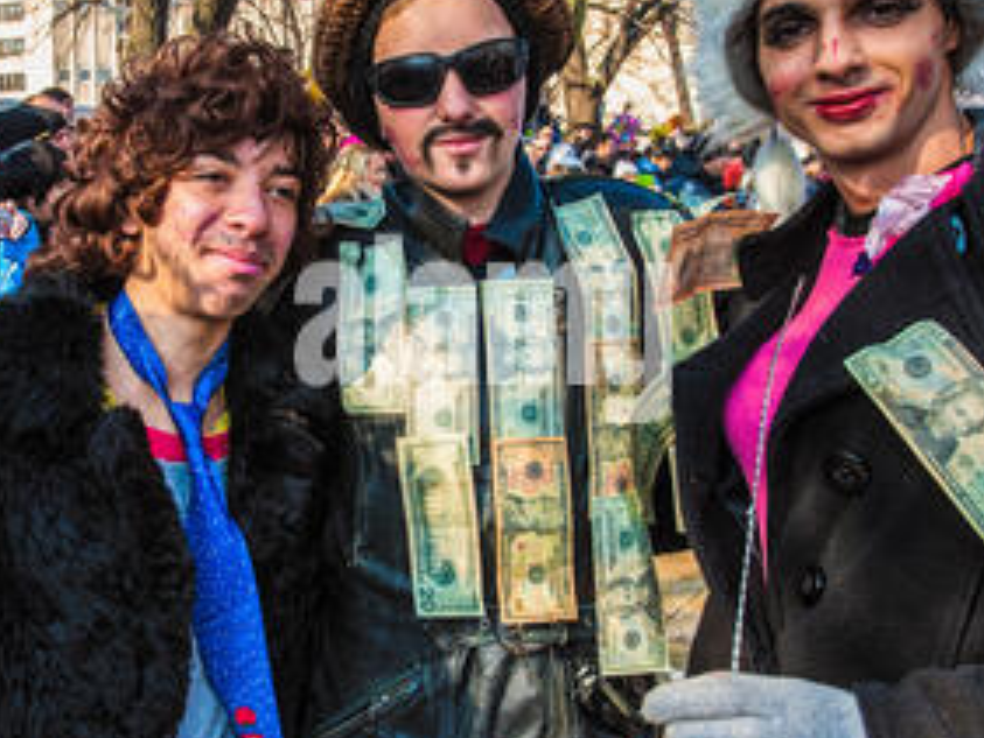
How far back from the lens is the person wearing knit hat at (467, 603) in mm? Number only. 1118
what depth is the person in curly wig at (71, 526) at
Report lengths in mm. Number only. 963
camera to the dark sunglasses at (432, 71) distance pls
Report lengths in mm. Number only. 1191
